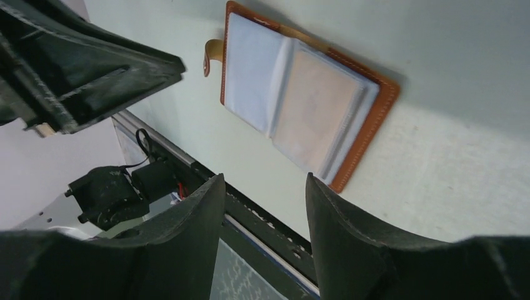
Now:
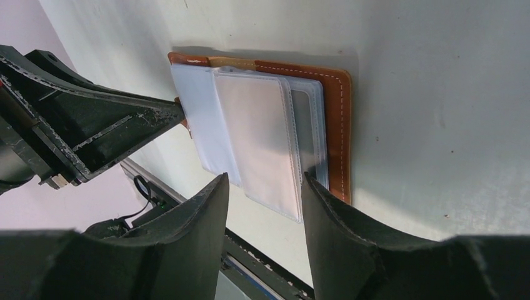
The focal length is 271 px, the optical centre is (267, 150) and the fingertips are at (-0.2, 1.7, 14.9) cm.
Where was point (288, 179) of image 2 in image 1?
[326, 148]
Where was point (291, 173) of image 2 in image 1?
[330, 145]
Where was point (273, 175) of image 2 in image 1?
[312, 140]
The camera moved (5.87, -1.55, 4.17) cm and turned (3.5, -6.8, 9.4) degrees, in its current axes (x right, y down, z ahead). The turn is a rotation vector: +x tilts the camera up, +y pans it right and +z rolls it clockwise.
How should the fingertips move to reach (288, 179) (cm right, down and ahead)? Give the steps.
Same point in image 1: (326, 148)
Lens distortion: small
Corrected for the turn = (326, 148) rotated by (-3.5, 6.8, -9.4) degrees = (361, 152)
Disparity in x = 361 - 288 = 73 px
Pixels from centre = 361 - 267 = 94 px
Depth = (focal length · move right - pixels from centre · move ahead) / disparity = (271 · 5.87 - 94 · 4.17) / 73 = (1590.77 - 391.98) / 73 = 1198.79 / 73 = 16.4 cm
Right of the camera = (x - centre x) · depth / focal length = (288 - 267) · 16.4 / 271 = 1.3 cm
Down from the camera = (y - centre y) · depth / focal length = (179 - 150) · 16.4 / 271 = 1.8 cm
From the fingertips = (right, down, depth) - fingertips = (1.3, 1.8, 16.4) - (-0.2, 1.7, 14.9) = (1.5, 0.1, 1.5) cm
If I closed now, would that point be between the fingertips? maybe
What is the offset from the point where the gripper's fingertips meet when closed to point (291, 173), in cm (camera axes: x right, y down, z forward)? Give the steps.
Same point in image 1: (330, 145)
Lens distortion: small
Corrected for the turn = (330, 145) rotated by (-3.5, 6.8, -9.4) degrees = (364, 148)
Disparity in x = 364 - 291 = 73 px
Pixels from centre = 364 - 267 = 97 px
Depth = (focal length · move right - pixels from centre · move ahead) / disparity = (271 · 5.87 - 97 · 4.17) / 73 = (1590.77 - 404.49) / 73 = 1186.28 / 73 = 16.3 cm
Right of the camera = (x - centre x) · depth / focal length = (291 - 267) · 16.3 / 271 = 1.4 cm
Down from the camera = (y - centre y) · depth / focal length = (173 - 150) · 16.3 / 271 = 1.4 cm
From the fingertips = (right, down, depth) - fingertips = (1.4, 1.4, 16.3) - (-0.2, 1.7, 14.9) = (1.6, -0.3, 1.4) cm
If I closed now, would that point be between the fingertips? maybe
